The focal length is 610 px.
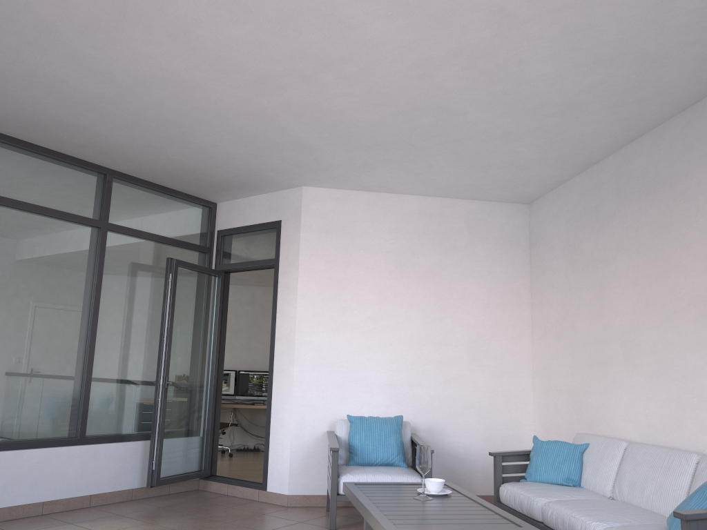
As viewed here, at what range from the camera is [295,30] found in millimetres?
3210

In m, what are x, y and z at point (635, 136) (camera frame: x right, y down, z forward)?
(2.04, -0.93, 4.43)

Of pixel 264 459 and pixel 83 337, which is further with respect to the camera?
pixel 264 459

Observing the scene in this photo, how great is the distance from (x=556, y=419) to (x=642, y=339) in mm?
1406

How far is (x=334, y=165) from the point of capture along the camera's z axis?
5230 mm

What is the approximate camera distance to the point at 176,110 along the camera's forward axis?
167 inches

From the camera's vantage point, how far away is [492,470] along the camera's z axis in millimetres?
5660

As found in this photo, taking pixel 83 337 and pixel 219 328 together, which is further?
pixel 219 328

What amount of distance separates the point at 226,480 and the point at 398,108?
383 centimetres

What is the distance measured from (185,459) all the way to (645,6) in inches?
199

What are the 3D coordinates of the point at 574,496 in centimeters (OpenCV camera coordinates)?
(145, 152, 403)

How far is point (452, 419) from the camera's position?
18.6 ft

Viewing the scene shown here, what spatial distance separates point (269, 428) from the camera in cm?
557

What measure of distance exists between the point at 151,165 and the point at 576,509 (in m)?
4.25

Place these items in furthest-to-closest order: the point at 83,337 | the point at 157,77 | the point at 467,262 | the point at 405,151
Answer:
the point at 467,262
the point at 83,337
the point at 405,151
the point at 157,77

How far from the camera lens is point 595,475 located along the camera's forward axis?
4.20 metres

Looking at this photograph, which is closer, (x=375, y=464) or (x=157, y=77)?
(x=157, y=77)

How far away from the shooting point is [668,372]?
3984 mm

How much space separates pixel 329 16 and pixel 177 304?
3424 millimetres

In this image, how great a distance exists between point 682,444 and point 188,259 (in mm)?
4554

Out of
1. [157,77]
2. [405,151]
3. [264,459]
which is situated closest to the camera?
[157,77]

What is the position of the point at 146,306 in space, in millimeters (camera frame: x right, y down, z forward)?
(-1939, 390, 5723)

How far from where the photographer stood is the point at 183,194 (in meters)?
6.16
